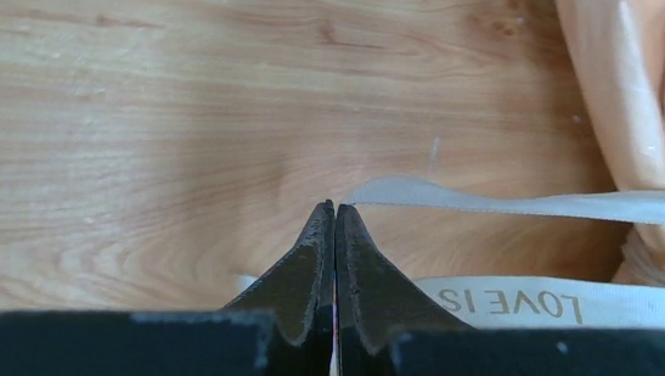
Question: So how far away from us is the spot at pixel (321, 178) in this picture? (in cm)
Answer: 19.9

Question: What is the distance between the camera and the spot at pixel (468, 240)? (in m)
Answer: 0.222

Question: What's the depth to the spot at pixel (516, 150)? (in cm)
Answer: 21.9

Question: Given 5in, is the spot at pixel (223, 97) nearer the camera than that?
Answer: no

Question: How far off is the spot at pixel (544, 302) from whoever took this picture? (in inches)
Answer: 6.8

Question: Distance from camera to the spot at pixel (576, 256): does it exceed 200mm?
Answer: yes

